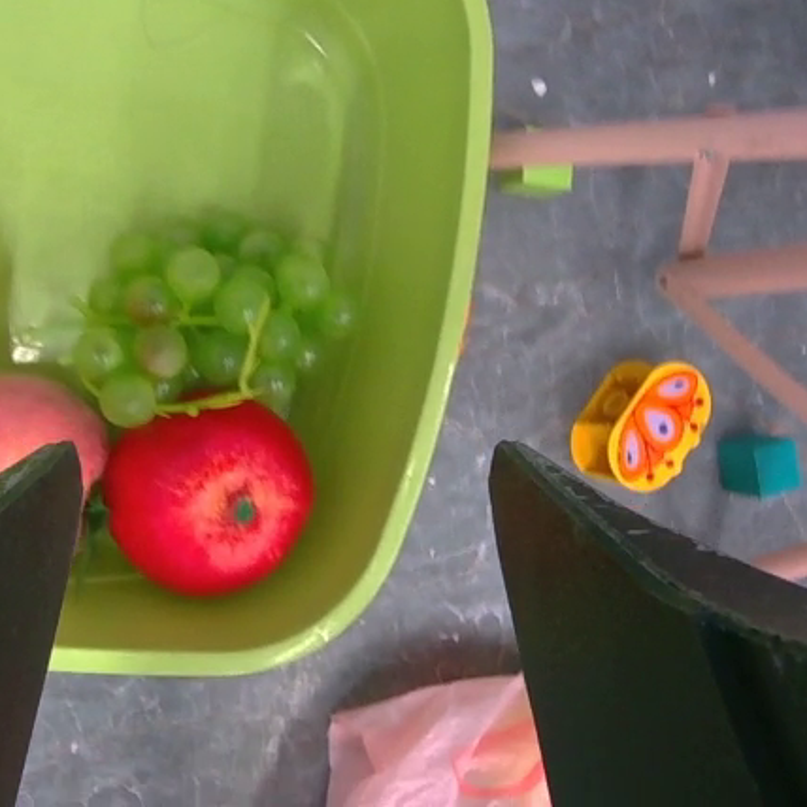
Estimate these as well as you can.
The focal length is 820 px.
gripper to the lime-green basin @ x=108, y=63: go left or go right?
(A) left
(B) right
(A)

from the fingertips, is the bag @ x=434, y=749 under 600 millimeters away
(A) No
(B) Yes
(B)

How far is the lime-green basin beyond where the jaws currently end, along the gripper axis?
(A) 357 millimeters
(B) 220 millimeters
(B)

